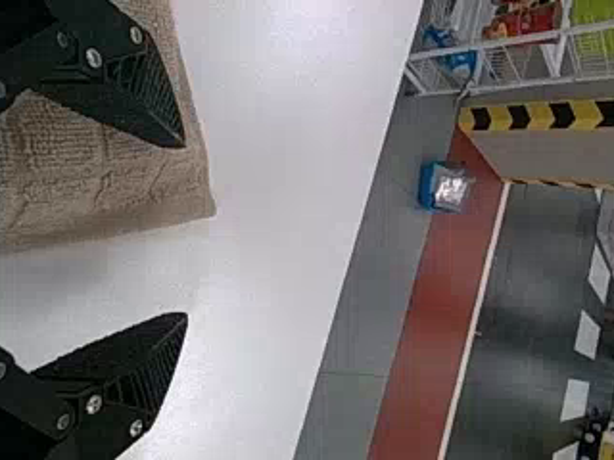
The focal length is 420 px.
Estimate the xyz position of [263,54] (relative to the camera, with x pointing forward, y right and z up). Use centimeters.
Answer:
(24.9, -2.5, 10.4)

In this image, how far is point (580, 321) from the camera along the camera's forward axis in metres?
5.253

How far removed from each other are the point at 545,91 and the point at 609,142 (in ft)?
1.322

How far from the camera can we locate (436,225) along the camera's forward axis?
6.947ft

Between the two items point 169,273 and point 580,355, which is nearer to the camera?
point 169,273

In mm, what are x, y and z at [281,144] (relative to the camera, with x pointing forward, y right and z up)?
(267, -16, 54)

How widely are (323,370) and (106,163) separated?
5.067 ft

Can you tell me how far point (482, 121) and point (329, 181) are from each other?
2.015 m

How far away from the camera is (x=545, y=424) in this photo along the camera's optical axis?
4.425m

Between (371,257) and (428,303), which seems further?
(428,303)

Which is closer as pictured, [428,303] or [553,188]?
[428,303]

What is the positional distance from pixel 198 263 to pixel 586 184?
2681mm

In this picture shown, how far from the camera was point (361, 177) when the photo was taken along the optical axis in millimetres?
328

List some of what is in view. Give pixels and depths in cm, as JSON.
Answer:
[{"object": "yellow strip", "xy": [538, 114], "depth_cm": 183.3}]

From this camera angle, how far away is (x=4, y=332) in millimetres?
180

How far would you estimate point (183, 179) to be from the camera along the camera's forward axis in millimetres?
216

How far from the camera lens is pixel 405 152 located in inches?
71.70

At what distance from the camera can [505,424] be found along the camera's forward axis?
338.4 cm
